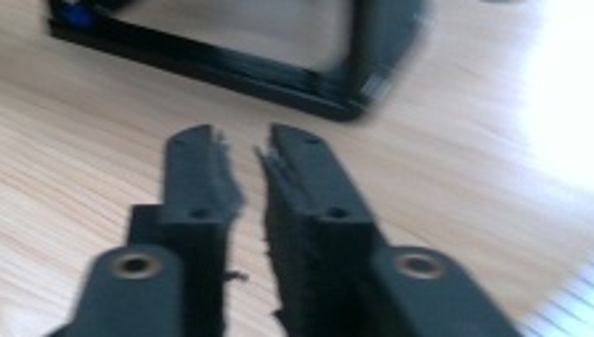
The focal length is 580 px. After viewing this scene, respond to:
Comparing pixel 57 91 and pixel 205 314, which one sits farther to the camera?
pixel 57 91

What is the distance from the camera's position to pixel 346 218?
0.078 meters

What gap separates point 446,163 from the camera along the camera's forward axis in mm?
330

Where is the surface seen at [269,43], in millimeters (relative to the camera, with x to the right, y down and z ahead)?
(-22, -91, 421)

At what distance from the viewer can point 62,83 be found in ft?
1.246

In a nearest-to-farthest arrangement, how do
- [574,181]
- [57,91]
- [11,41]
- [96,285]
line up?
[96,285], [574,181], [57,91], [11,41]

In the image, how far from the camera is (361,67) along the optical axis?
1.097ft

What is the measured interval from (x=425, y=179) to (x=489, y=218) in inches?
1.45

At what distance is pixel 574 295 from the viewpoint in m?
0.269

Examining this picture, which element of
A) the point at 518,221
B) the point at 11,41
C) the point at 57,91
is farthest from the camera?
the point at 11,41

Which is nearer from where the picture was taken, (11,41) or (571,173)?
(571,173)

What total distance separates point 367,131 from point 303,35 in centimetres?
11.7

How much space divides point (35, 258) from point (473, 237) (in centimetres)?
21.0

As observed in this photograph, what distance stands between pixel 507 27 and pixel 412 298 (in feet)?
1.344

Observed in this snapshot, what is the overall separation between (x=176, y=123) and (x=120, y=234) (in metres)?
0.093

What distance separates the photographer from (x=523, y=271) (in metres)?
0.277

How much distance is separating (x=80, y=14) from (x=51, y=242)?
22.8 centimetres

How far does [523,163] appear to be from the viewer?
0.331 m

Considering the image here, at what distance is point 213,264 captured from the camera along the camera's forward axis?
3.05 inches

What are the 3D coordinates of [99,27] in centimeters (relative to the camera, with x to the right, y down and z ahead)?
(-15.0, -10.7, 41.6)

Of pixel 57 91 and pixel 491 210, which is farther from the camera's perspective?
pixel 57 91

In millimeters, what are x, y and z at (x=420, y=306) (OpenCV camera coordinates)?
(13, 15, 68)

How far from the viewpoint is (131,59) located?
40.3 cm
